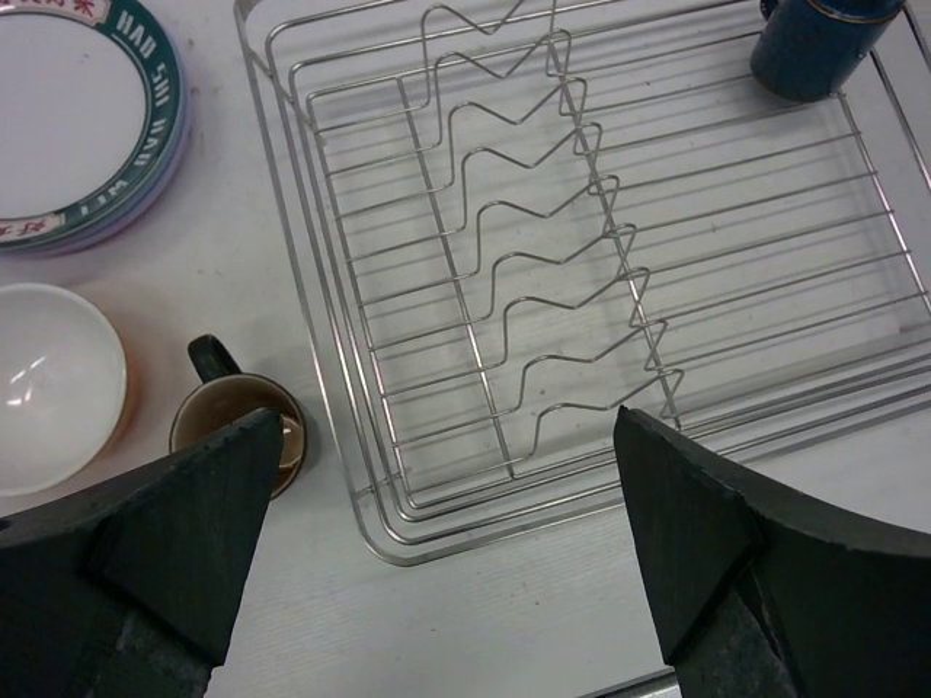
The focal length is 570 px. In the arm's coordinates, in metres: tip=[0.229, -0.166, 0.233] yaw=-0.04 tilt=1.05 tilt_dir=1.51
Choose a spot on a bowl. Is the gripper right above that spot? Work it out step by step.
Bowl: pixel (63, 356)
Going straight down, the gripper lands at: (444, 464)
Gap right in the picture ≈ -0.235 m
Gap up in the picture ≈ 0.063 m
Picture right, in the arm's axes = (cos(yaw), sin(yaw)) = (cos(-0.04), sin(-0.04)) = (0.999, -0.040)
Picture up, in the arm's axes = (-sin(yaw), cos(yaw)) = (0.040, 0.999)
Move = gap right · picture right + gap up · picture up = -0.235 · (0.999, -0.040) + 0.063 · (0.040, 0.999) = (-0.232, 0.072) m
Target = tip + move = (0.229, -0.166) + (-0.232, 0.072) = (-0.003, -0.094) m
Length of the move = √((-0.232)² + 0.072²) = 0.243 m
Lined up (within 0.02 m)? 0.243 ≥ 0.02, so no
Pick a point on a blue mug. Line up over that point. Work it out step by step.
Blue mug: pixel (816, 42)
Going straight down, the gripper lands at: (444, 464)
Gap right in the picture ≈ 0.224 m
Gap up in the picture ≈ 0.251 m
Picture right, in the arm's axes = (cos(yaw), sin(yaw)) = (cos(-0.04), sin(-0.04)) = (0.999, -0.040)
Picture up, in the arm's axes = (-sin(yaw), cos(yaw)) = (0.040, 0.999)
Move = gap right · picture right + gap up · picture up = 0.224 · (0.999, -0.040) + 0.251 · (0.040, 0.999) = (0.234, 0.242) m
Target = tip + move = (0.229, -0.166) + (0.234, 0.242) = (0.463, 0.076) m
Length of the move = √(0.234² + 0.242²) = 0.337 m
Lined up before the move (within 0.02 m)? 0.337 ≥ 0.02, so no
